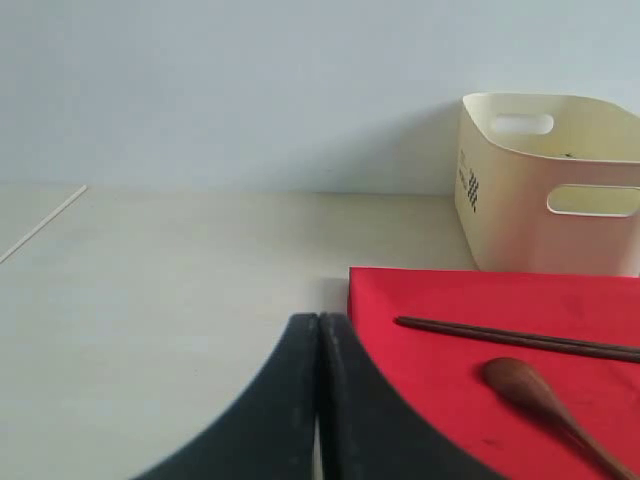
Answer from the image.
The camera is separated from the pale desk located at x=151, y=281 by 501 mm.
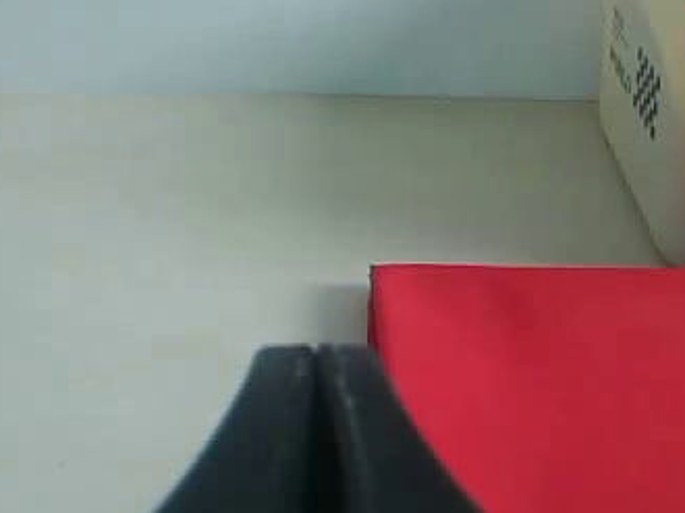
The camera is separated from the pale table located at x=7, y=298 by 486 mm.
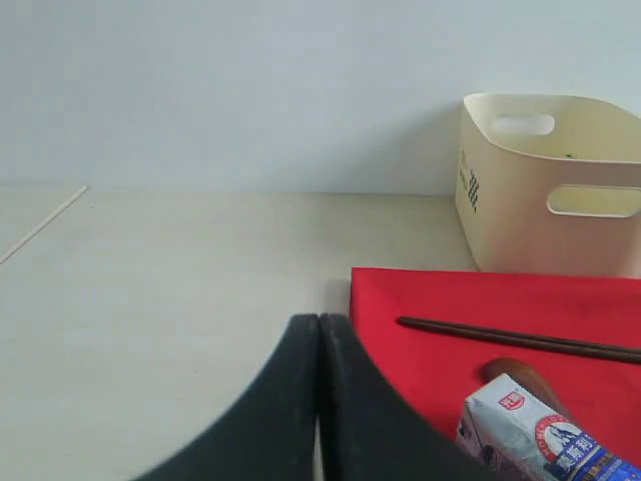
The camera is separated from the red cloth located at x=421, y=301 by 457 mm.
